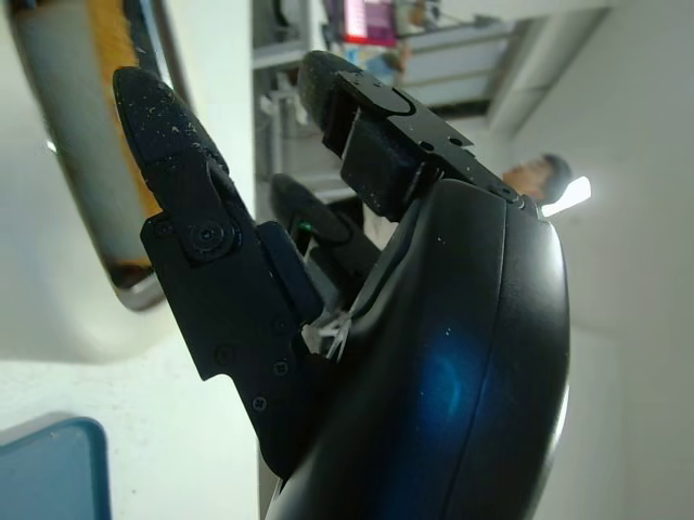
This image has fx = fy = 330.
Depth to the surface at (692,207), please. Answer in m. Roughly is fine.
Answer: 2.11
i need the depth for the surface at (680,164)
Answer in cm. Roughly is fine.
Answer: 218
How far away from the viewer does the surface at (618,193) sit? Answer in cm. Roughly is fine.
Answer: 266
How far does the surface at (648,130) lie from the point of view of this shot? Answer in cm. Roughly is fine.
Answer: 239
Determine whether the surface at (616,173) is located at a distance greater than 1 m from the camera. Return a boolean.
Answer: True
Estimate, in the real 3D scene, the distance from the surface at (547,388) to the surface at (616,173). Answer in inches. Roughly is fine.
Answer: 140
